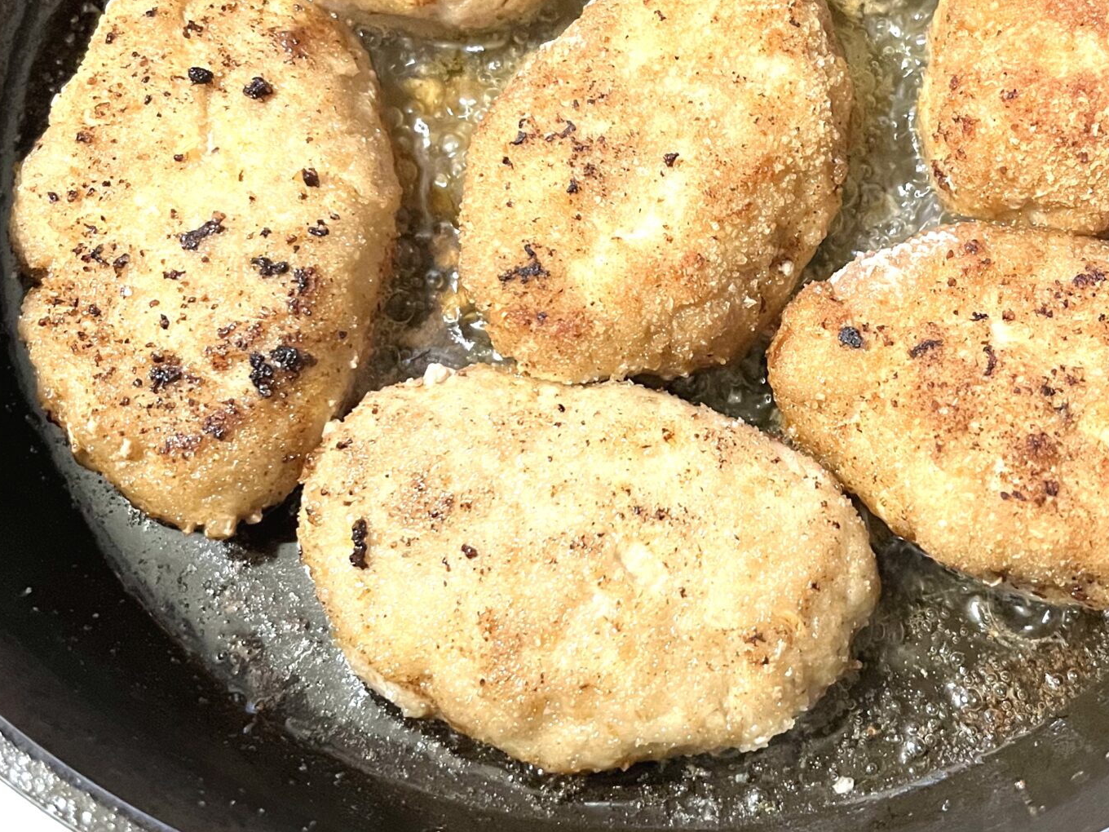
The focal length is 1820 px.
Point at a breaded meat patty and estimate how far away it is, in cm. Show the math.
Pixel: (581, 567)
Endpoints: (301, 513), (864, 617)
Apparent size = √((864 − 301)² + (617 − 513)²) = 573 px
Actual size ≈ 9.2 cm
Distance from the camera = focal length × actual size / apparent size = 1820 × 9.2 / 573 = 29.2 cm
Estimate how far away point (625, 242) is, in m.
0.30
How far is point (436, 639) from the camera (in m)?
0.29
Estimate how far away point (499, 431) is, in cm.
29.6
